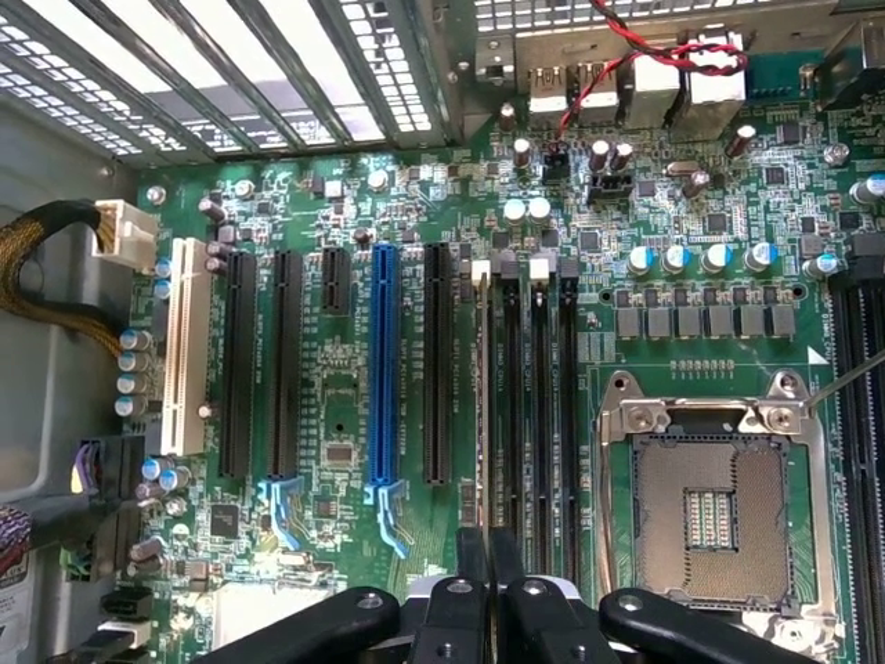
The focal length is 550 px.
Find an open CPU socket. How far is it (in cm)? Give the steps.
Position in the image: (712, 519)
Edge pixels: (600, 516), (827, 511)
Size in pixels = √((827 - 600)² + (516 - 511)²) = 227 px
True size ≈ 7.5 cm
Distance = focal length · true size / size in pixels = 550 · 7.5 / 227 = 18.2 cm
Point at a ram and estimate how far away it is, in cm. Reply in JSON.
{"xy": [483, 401], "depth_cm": 20.3}
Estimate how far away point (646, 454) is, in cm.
19.4
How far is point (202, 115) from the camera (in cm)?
19.9
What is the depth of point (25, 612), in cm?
19.6
